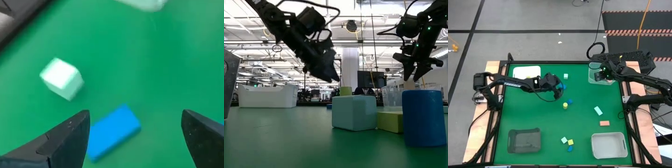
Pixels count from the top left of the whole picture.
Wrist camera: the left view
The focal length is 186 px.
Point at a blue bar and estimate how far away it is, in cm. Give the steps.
Location: (112, 131)
Opposite edges: (100, 119), (118, 144)
Size in the image = √((118 - 100)² + (144 - 119)²) = 31 px
Real size ≈ 3.1 cm
Distance from the camera = focal length · real size / size in the image = 186 · 3.1 / 31 = 18.6 cm
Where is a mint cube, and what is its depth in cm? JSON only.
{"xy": [61, 78], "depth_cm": 19.8}
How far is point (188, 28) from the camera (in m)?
0.265
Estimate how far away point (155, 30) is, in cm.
26.8
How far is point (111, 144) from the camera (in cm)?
18.0
